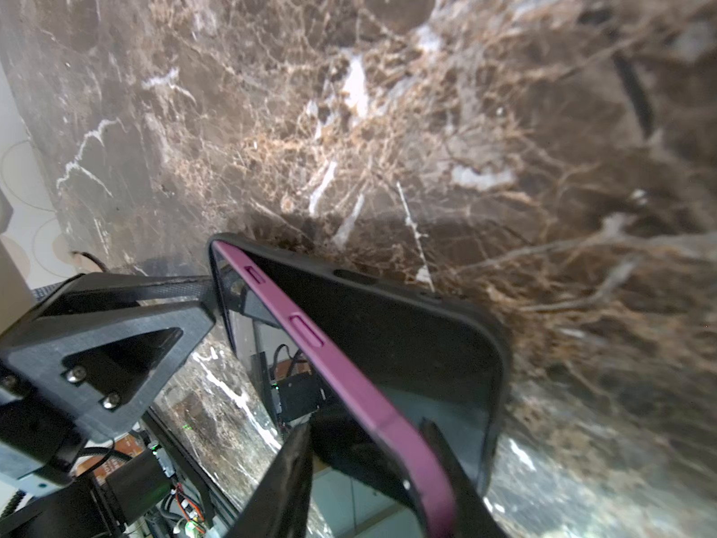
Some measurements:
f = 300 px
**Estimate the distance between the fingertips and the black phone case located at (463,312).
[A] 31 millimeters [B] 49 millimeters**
B

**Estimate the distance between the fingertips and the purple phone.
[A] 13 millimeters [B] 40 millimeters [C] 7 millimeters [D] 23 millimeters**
B

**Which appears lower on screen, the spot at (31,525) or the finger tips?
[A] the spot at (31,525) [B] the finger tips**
A

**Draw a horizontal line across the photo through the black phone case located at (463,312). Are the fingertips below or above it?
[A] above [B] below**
B

